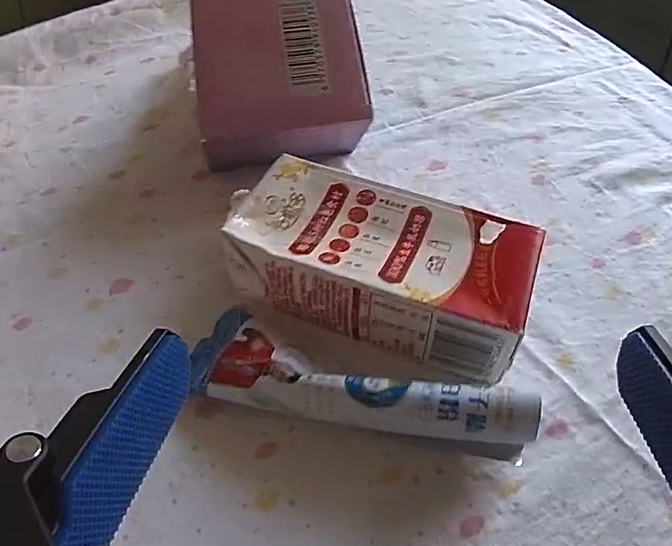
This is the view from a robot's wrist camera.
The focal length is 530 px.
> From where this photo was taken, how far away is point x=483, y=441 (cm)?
15.5 centimeters.
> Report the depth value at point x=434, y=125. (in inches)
11.5 inches.
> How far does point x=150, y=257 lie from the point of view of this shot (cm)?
22.9 centimeters.
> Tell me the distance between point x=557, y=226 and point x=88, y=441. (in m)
0.227 meters.
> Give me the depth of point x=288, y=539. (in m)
0.156 meters.
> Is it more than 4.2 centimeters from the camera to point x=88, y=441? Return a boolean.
True
